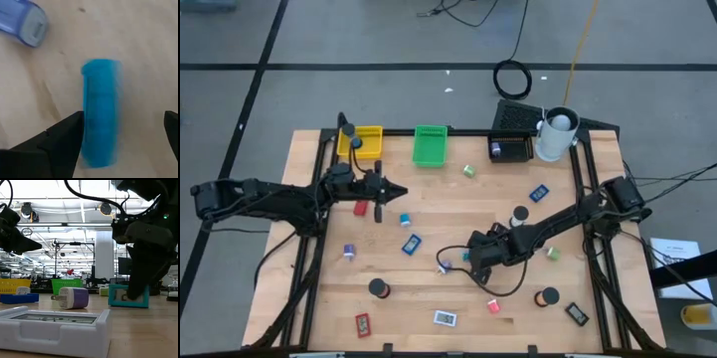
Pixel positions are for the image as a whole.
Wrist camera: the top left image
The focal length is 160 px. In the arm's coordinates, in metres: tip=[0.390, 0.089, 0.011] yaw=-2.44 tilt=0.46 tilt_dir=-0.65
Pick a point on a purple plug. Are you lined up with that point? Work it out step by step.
Purple plug: at (11, 22)
Going straight down, the gripper lands at: (124, 116)
Offset right in the picture ≈ -0.071 m
Offset up in the picture ≈ 0.061 m
Picture right, in the arm's axes = (cos(yaw), sin(yaw)) = (cos(-2.44), sin(-2.44)) = (-0.764, -0.645)
Picture up, in the arm's axes = (-sin(yaw), cos(yaw)) = (0.645, -0.764)
Move = offset right × picture right + offset up × picture up = -0.071 × (-0.764, -0.645) + 0.061 × (0.645, -0.764) = (0.094, -0.001) m
Goal = tip + move = (0.390, 0.089) + (0.094, -0.001) = (0.484, 0.088) m
Length of the move = √(0.094² + (-0.001)²) = 0.094 m
Lined up (within 0.02 m)? 0.094 ≥ 0.02, so no
